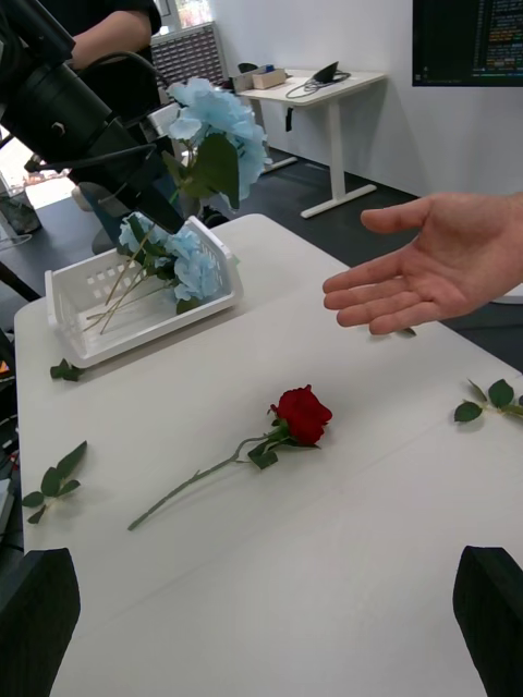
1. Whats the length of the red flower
It measures roughly 3.1 in.
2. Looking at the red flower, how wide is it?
2.1 in
